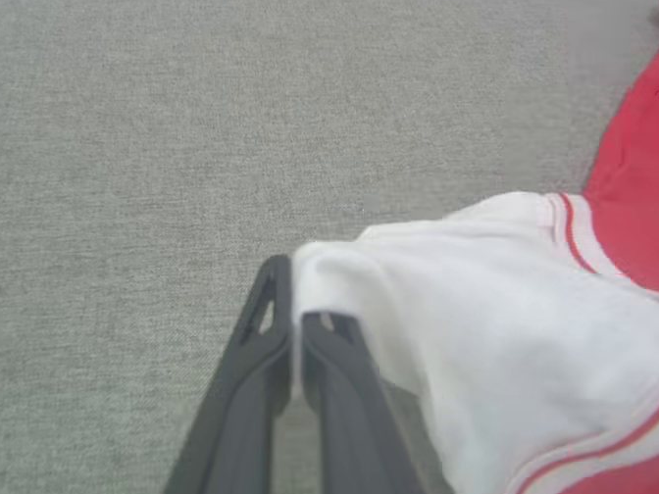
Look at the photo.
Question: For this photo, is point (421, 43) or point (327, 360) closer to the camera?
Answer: point (327, 360)

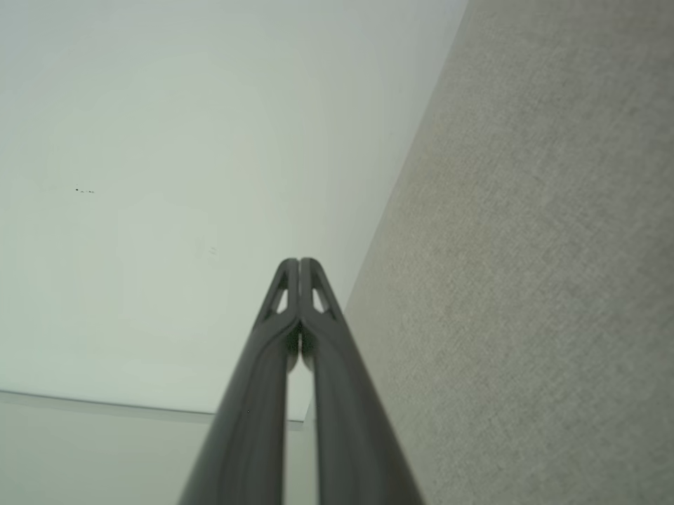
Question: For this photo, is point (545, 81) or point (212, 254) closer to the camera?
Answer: point (545, 81)

